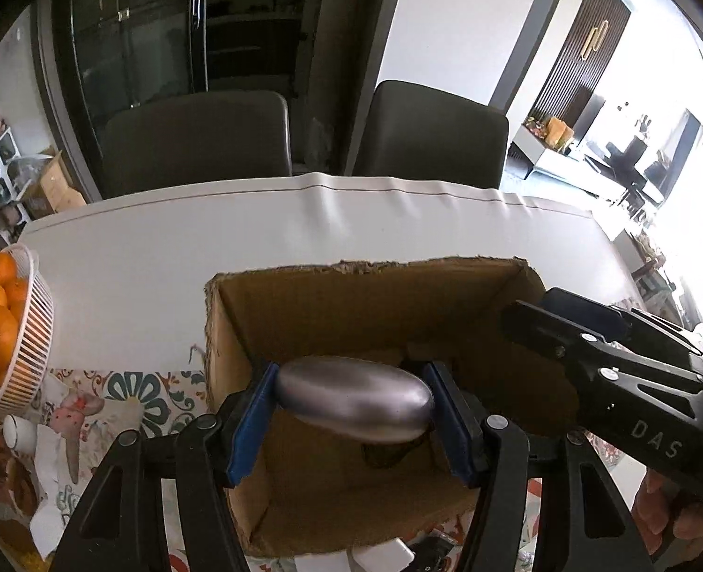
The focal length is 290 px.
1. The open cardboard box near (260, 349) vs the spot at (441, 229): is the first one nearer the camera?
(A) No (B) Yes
(B) Yes
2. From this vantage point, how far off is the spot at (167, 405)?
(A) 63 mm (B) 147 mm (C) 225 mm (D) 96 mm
(C) 225 mm
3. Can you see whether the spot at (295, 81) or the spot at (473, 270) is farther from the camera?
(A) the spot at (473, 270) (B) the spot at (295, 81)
(B) the spot at (295, 81)
